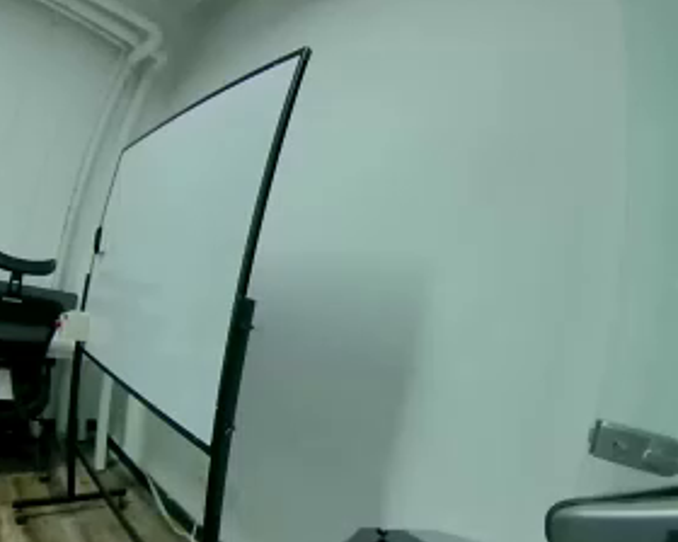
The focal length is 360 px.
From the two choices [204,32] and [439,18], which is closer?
[439,18]

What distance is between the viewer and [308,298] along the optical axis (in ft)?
4.372

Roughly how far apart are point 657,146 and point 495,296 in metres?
0.603

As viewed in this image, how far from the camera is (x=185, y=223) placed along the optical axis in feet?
3.100

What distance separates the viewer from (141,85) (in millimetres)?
2678

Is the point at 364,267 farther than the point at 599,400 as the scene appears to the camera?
Yes

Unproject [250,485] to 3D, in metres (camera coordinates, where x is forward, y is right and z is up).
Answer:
(1.278, -0.373, -0.832)

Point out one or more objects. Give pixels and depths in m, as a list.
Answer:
- whiteboard (180, 262): 0.909 m

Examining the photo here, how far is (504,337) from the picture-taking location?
0.865 metres

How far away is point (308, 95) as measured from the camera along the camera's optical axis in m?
1.713

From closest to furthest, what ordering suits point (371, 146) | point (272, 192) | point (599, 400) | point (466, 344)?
point (599, 400)
point (466, 344)
point (371, 146)
point (272, 192)

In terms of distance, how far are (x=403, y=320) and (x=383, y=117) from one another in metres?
0.779

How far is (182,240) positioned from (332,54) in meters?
1.275

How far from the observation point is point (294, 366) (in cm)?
129.3

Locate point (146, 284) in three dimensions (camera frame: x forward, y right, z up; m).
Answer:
(1.033, -0.562, -0.023)

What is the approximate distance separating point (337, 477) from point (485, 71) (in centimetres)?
143.9

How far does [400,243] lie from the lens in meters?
1.145

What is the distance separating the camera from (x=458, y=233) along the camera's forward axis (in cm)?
103.2
